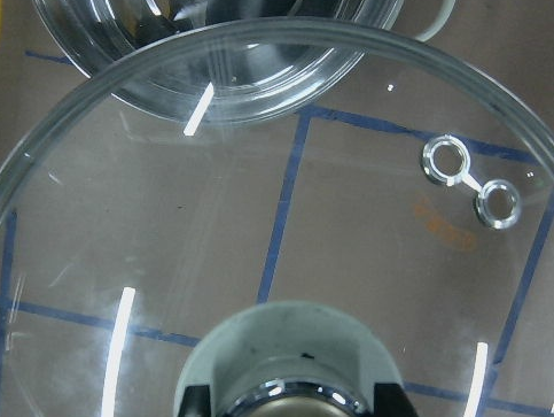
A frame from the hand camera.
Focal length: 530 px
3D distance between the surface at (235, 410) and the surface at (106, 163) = 33 cm
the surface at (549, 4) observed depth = 46 cm
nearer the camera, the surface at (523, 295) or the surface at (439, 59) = the surface at (439, 59)
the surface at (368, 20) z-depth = 35 cm
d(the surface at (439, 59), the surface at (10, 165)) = 15 cm
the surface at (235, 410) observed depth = 13 cm
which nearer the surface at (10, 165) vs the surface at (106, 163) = the surface at (10, 165)
